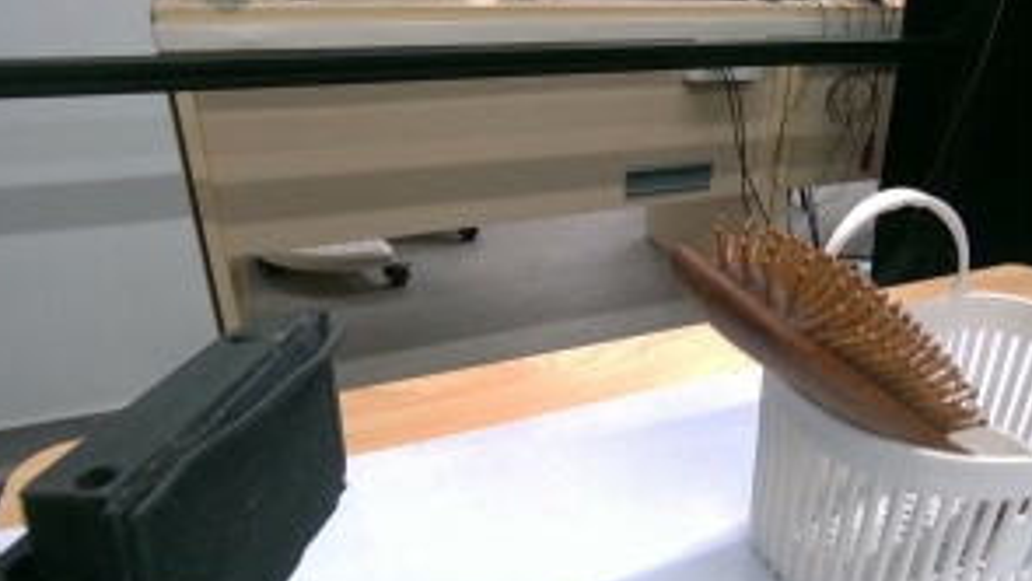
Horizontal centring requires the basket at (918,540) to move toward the left.
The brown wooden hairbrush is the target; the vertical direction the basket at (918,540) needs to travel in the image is up.
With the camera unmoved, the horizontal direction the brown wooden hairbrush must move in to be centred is left.
